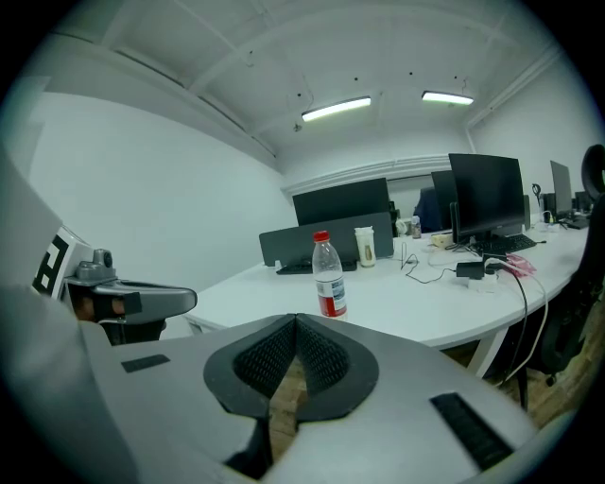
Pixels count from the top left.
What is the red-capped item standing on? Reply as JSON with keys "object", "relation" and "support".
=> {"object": "red-capped bottle", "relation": "on", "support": "white desk"}
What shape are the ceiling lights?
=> The ceiling lights are long, narrow rectangles.
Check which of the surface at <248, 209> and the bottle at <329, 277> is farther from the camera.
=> The surface at <248, 209>
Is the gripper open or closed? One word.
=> Closed
